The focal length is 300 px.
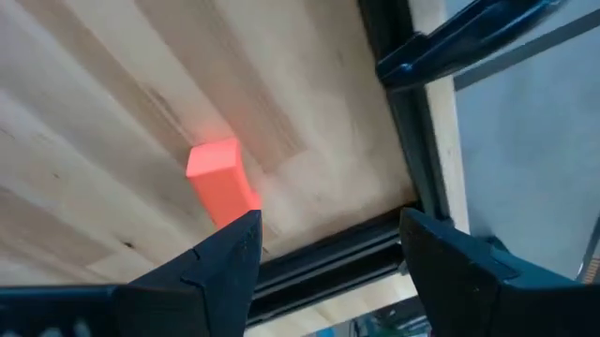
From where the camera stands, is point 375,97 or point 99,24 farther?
point 375,97

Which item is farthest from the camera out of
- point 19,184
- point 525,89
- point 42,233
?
point 525,89

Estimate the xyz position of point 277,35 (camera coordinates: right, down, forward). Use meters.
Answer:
(-0.015, -0.072, 0.163)

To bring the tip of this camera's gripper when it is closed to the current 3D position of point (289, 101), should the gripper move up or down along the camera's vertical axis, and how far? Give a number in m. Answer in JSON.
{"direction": "up", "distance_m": 0.061}

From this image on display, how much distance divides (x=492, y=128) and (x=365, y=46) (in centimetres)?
146.4

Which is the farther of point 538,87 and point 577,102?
point 577,102

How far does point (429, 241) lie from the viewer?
84mm

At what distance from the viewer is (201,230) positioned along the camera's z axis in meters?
0.252

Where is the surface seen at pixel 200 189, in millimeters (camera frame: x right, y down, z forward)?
(-64, 12, 185)

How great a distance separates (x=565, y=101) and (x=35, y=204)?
71.28 inches

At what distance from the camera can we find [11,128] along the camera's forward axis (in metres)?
0.171

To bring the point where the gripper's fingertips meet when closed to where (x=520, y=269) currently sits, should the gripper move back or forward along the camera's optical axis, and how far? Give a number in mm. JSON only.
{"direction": "back", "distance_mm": 46}

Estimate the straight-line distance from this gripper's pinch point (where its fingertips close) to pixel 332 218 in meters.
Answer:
0.163

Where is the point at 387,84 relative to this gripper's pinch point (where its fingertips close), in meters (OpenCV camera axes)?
(0.033, -0.063, 0.052)

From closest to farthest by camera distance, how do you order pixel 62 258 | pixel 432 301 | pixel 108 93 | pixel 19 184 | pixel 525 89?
pixel 432 301 → pixel 108 93 → pixel 19 184 → pixel 62 258 → pixel 525 89

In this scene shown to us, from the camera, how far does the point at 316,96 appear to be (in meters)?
0.191

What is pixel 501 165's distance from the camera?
5.100 ft

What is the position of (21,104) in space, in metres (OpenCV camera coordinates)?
(-0.154, -0.035, 0.164)

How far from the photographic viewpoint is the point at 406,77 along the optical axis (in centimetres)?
15.5

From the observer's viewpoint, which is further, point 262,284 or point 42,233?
point 262,284

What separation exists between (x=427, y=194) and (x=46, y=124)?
25.9cm

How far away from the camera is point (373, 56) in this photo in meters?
0.180

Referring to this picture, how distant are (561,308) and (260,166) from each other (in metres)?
0.188

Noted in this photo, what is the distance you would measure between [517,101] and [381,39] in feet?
4.785

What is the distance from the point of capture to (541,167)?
1623 mm

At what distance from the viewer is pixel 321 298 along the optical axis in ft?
1.032

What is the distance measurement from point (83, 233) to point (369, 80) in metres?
0.239
